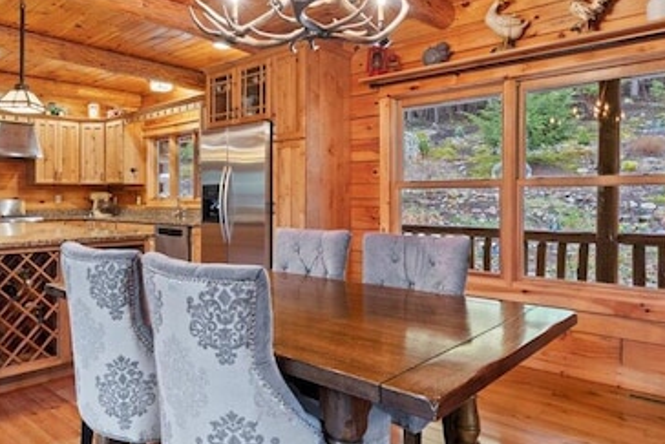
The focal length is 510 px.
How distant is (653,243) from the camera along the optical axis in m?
3.55

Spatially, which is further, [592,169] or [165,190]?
[165,190]

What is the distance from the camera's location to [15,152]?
5661 millimetres

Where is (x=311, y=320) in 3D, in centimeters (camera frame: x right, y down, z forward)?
(-8, 32, 168)

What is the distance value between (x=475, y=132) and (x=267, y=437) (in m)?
3.29

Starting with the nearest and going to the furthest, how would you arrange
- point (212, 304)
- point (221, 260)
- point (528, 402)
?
point (212, 304) → point (528, 402) → point (221, 260)

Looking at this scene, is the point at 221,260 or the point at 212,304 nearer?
the point at 212,304

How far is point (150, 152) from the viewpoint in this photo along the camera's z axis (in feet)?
21.1

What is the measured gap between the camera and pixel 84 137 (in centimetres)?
646

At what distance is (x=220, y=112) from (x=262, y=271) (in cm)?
391

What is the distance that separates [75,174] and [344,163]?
403 cm

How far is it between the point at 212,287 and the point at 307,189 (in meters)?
2.95

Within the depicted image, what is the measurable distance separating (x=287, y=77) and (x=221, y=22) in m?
2.17

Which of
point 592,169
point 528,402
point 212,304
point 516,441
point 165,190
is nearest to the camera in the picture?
point 212,304

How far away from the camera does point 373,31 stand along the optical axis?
7.41 feet

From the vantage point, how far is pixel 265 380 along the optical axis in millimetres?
1250

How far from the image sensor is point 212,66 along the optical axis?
477cm

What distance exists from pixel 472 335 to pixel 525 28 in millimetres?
2815

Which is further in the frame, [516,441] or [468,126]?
[468,126]

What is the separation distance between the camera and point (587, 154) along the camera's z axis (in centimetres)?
370

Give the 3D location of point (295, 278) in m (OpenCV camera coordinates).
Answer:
(-0.20, 0.27, 2.49)

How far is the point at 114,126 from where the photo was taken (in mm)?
6528

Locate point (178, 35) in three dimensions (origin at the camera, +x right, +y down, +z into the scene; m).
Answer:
(-1.37, -1.64, 4.27)
